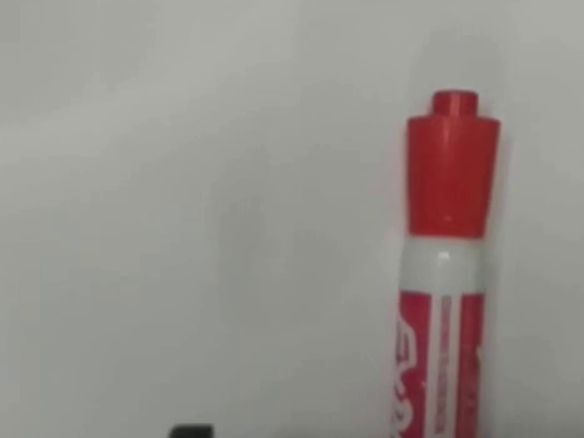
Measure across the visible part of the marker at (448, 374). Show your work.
Real size ≈ 1.7 cm
Edge pixels: (395, 371), (478, 377)
Size in pixels = √((478 - 395)² + (377 - 371)²) = 83 px
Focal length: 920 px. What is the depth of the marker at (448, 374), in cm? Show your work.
Distance = focal length × real size / size in pixels = 920 × 1.7 / 83 = 18.8 cm
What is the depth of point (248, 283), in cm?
19.2
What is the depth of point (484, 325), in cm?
18.9
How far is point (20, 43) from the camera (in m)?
0.181
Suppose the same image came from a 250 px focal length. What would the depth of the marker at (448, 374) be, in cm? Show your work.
Distance = focal length × real size / size in pixels = 250 × 1.7 / 83 = 5.1 cm
